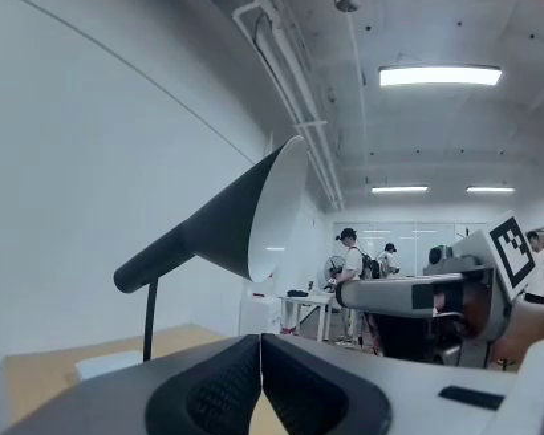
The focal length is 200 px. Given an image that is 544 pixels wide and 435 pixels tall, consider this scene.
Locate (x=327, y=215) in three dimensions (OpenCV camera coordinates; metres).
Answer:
(1.545, -0.064, 5.527)

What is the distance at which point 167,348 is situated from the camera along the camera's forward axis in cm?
73.7

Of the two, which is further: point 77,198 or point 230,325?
point 230,325

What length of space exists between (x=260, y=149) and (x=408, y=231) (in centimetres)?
443.7

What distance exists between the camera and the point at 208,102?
54.40 inches

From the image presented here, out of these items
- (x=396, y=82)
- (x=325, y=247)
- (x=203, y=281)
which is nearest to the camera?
(x=203, y=281)

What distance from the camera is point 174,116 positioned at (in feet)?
3.577

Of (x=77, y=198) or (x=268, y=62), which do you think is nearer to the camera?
(x=77, y=198)

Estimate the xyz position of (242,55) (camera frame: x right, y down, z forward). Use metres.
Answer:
(-0.295, -1.784, 1.848)

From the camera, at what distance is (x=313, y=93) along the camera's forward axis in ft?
6.238

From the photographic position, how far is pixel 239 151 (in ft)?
5.838

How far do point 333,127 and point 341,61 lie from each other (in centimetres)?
156.1

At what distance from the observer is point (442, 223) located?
4.261 metres

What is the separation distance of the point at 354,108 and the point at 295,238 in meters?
2.452

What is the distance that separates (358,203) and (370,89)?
10.402 ft

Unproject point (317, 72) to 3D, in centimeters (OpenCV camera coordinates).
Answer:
(66.4, -204.9, 247.9)

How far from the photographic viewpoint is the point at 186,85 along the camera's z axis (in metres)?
1.164

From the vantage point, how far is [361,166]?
4612 mm

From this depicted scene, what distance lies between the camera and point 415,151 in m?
3.946

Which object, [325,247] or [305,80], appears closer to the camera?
[305,80]

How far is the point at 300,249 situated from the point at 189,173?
2632 mm

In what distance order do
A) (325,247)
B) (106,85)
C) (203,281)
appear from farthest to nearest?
(325,247)
(203,281)
(106,85)

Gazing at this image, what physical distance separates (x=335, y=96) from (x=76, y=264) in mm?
3663
